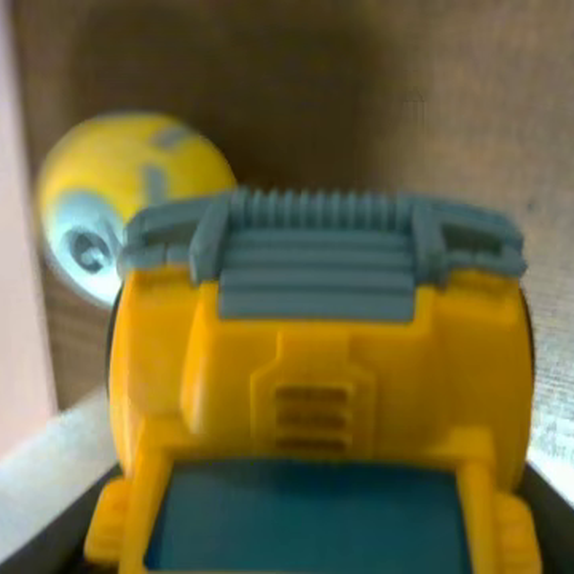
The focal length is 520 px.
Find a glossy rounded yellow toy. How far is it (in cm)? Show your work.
Location: (133, 160)
Opposite edges: (49, 257), (185, 125)
Apparent size = sqrt((185 - 49)^2 + (257 - 125)^2) = 190 px
True size ≈ 5.2 cm
Distance from the camera = focal length * true size / apparent size = 520 * 5.2 / 190 = 14.2 cm
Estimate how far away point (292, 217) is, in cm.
7.2
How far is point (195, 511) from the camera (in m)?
0.062
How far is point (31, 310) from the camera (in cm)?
22.8
